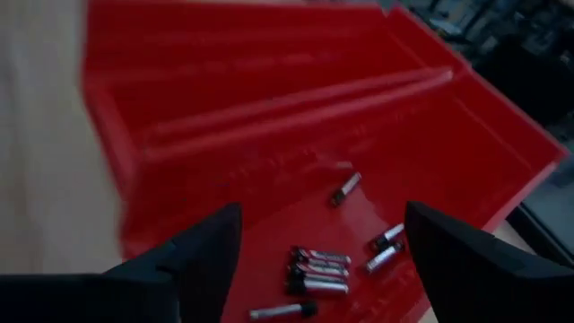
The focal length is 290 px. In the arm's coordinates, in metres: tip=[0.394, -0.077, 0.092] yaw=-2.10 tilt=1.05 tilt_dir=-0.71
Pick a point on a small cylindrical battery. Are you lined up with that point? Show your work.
Small cylindrical battery: pixel (386, 256)
Going straight down, the gripper lands at: (258, 287)
Gap right in the image ≈ 0.095 m
Gap up in the image ≈ 0.028 m
Image right, in the arm's axes = (cos(yaw), sin(yaw)) = (cos(-2.10), sin(-2.10)) = (-0.505, -0.863)
Image up, in the arm's axes = (-sin(yaw), cos(yaw)) = (0.863, -0.505)
Move = gap right × image right + gap up × image up = 0.095 × (-0.505, -0.863) + 0.028 × (0.863, -0.505) = (-0.024, -0.096) m
Goal = tip + move = (0.394, -0.077) + (-0.024, -0.096) = (0.370, -0.173) m
Length of the move = √((-0.024)² + (-0.096)²) = 0.099 m
Lined up (within 0.02 m)? 0.099 ≥ 0.02, so no
